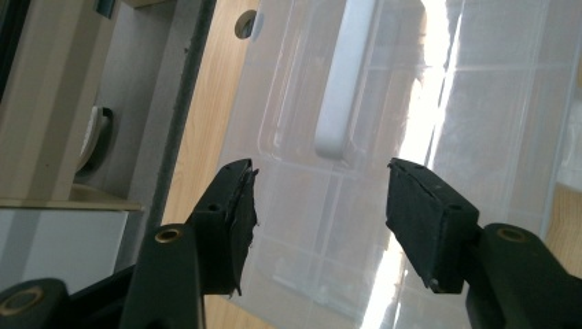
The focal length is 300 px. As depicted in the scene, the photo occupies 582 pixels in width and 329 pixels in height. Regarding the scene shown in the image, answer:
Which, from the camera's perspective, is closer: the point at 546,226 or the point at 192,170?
the point at 546,226

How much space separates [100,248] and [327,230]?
137.1cm

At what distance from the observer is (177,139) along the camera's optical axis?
1424mm

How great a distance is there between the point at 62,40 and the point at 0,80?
1.503 ft

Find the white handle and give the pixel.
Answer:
[343, 82]

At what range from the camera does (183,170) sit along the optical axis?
19.12 inches

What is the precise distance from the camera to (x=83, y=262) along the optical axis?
1.27m

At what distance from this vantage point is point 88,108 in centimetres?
122.7

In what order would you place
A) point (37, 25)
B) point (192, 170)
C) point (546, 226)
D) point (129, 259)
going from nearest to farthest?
1. point (546, 226)
2. point (192, 170)
3. point (37, 25)
4. point (129, 259)

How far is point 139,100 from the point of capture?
1.63 m

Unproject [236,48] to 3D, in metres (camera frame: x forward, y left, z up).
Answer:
(0.475, 0.088, 0.185)

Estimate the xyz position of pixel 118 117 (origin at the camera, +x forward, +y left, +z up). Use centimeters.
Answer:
(170.2, 99.3, 26.9)

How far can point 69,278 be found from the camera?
4.043 ft

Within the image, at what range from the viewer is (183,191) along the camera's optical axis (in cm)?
47.7

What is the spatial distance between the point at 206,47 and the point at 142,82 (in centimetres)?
134.3

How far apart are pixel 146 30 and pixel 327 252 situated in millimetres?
1855

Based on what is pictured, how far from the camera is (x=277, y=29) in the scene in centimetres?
40.6

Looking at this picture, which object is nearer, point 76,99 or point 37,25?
point 37,25
